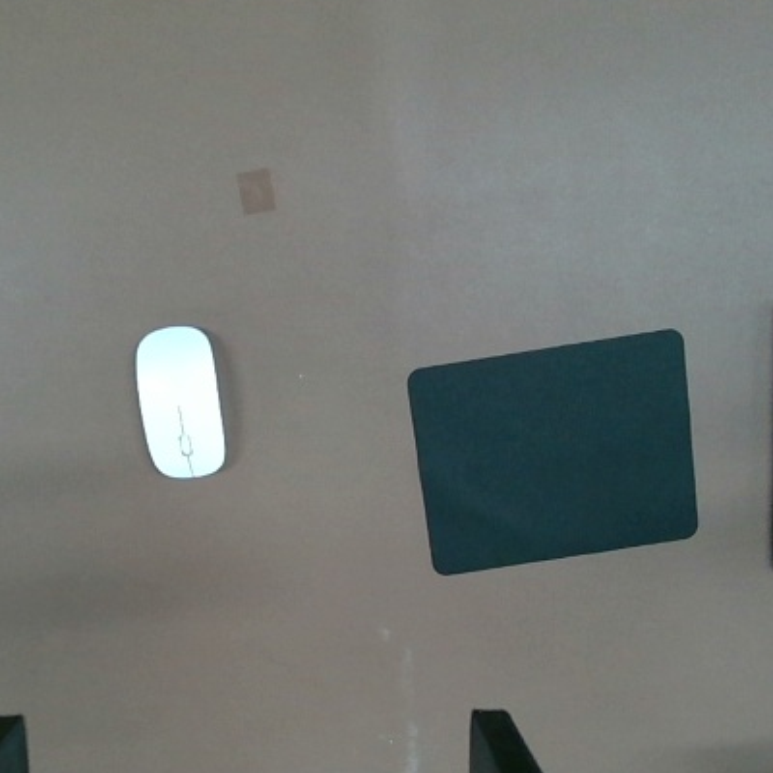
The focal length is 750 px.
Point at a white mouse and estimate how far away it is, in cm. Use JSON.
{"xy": [174, 368], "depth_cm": 55.8}
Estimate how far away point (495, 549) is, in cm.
58.6
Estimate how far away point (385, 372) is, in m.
0.562
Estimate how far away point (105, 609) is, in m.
0.599
